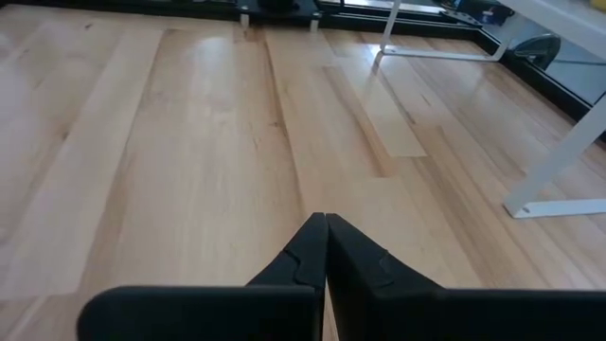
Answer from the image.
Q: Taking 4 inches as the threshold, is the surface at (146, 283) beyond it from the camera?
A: Yes
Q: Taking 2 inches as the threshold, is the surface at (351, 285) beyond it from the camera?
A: Yes
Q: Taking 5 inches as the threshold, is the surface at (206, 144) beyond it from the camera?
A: Yes
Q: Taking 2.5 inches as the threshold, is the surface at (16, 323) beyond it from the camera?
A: Yes
